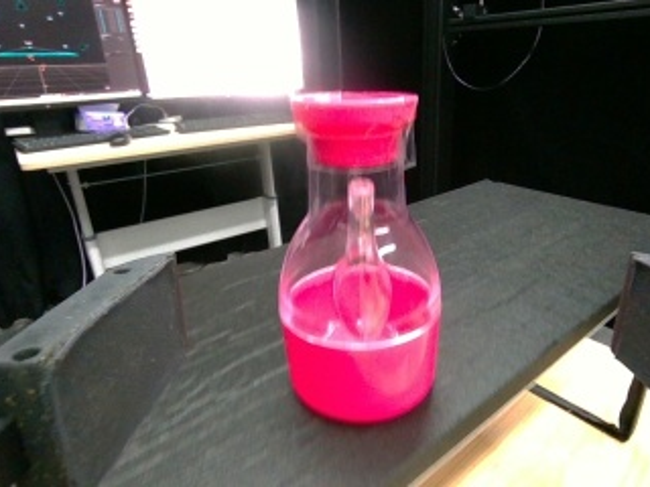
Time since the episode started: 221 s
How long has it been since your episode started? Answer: It has been 221 seconds since the episode started.
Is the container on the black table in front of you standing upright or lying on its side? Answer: Standing upright
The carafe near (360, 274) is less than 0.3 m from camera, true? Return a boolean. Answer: True
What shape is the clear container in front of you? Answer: Rounded, with a narrower neck and flared top
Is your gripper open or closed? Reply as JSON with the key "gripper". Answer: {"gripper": "open"}
